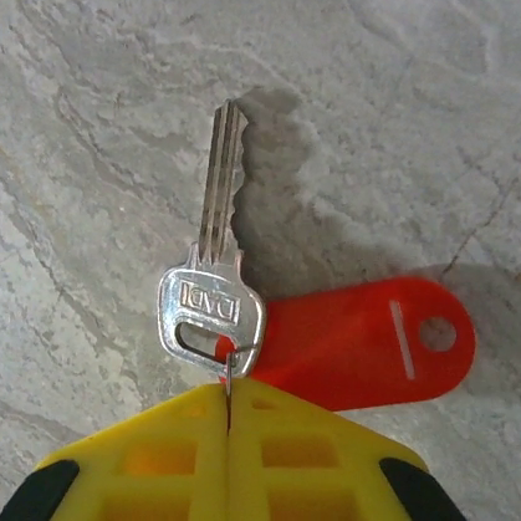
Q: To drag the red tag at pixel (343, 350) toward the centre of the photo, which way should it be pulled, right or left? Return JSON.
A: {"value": "left"}
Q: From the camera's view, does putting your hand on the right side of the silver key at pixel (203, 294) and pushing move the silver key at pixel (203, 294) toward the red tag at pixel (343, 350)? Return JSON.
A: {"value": "no"}
